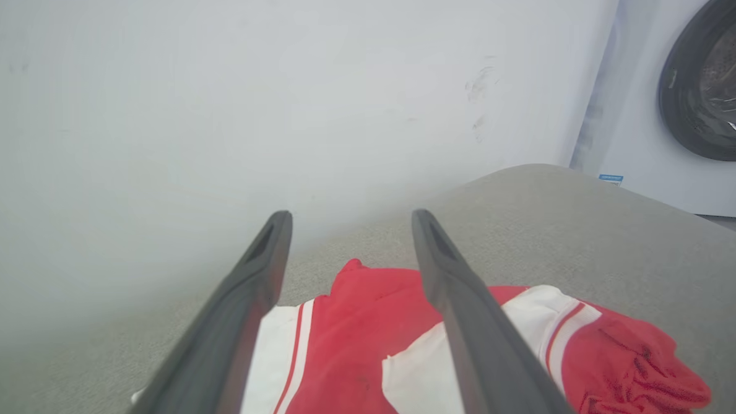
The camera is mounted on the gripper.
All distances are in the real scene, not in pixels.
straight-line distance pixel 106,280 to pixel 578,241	69cm
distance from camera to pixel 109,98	36cm
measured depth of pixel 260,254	9cm
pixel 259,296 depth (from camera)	8cm
